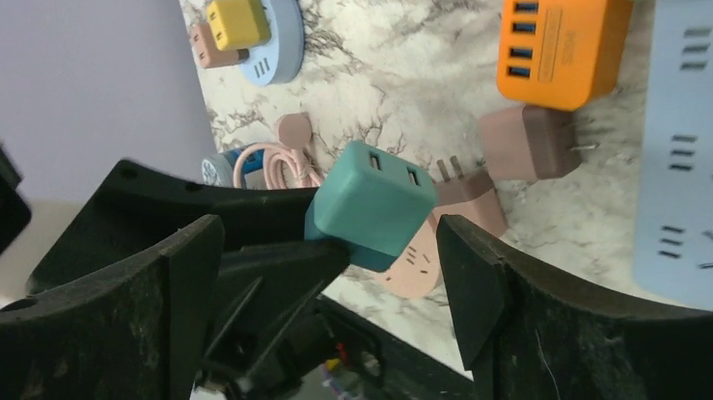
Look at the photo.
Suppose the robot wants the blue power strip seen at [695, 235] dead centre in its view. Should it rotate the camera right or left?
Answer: right
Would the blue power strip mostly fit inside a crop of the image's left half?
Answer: no
